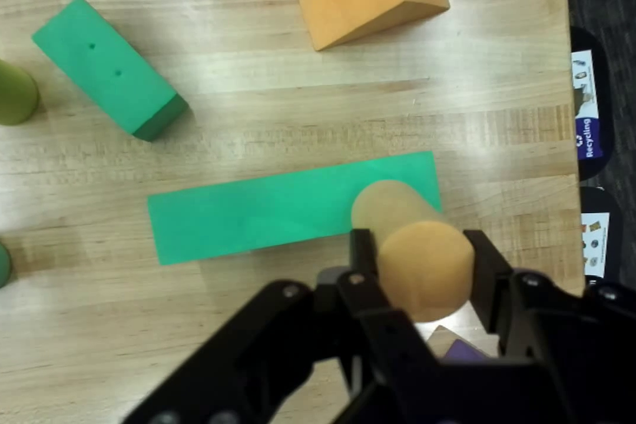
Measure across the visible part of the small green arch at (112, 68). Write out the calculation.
True span ~ 3.7 cm
Opposite edges: (87, 94), (133, 48)
Span in the image = sqrt((133 - 87)**2 + (94 - 48)**2) = 65 px
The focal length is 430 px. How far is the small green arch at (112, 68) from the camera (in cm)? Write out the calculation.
Distance = focal length * true span / span in the image = 430 * 3.7 / 65 = 24.5 cm
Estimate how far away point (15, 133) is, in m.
0.275
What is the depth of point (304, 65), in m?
0.297
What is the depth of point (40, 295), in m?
0.282
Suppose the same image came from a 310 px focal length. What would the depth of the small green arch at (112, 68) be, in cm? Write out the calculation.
Distance = focal length * true span / span in the image = 310 * 3.7 / 65 = 17.6 cm
